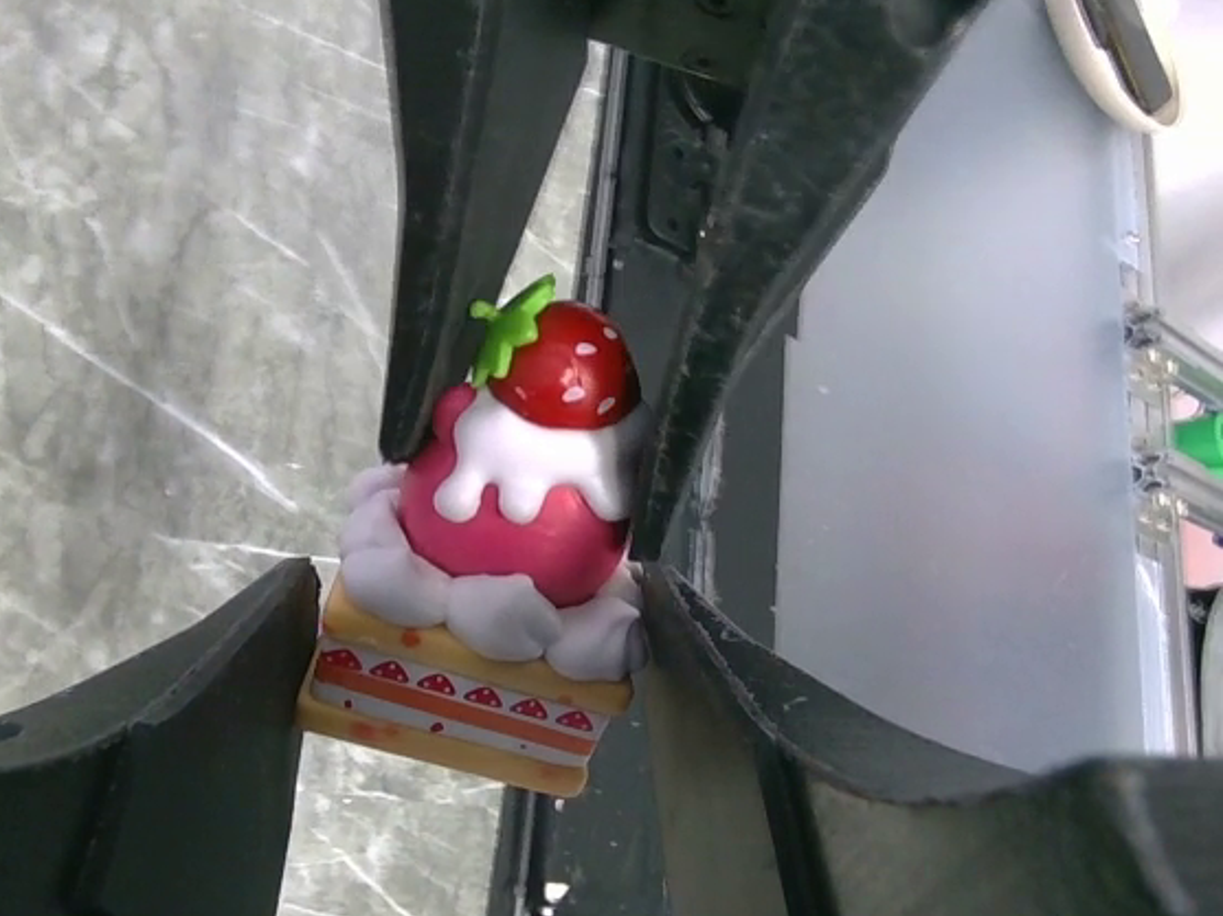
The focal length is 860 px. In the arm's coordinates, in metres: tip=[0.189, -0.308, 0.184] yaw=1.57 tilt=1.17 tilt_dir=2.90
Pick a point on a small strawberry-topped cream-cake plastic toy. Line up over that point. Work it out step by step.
Small strawberry-topped cream-cake plastic toy: at (484, 649)
Spot straight below the gripper: (483, 582)
Offset right in the picture ≈ -0.012 m
Offset up in the picture ≈ -0.013 m
Picture right, in the arm's axes = (cos(yaw), sin(yaw)) = (cos(1.57), sin(1.57)) = (0.001, 1.000)
Picture up, in the arm's axes = (-sin(yaw), cos(yaw)) = (-1.000, 0.001)
Move = offset right × picture right + offset up × picture up = -0.012 × (0.001, 1.000) + (-0.013) × (-1.000, 0.001) = (0.013, -0.012) m
Target = tip + move = (0.189, -0.308) + (0.013, -0.012) = (0.202, -0.320) m
Distance to move = √(0.013² + (-0.012)²) = 0.018 m
Lined up already (within 0.02 m)? 0.018 < 0.02, so yes
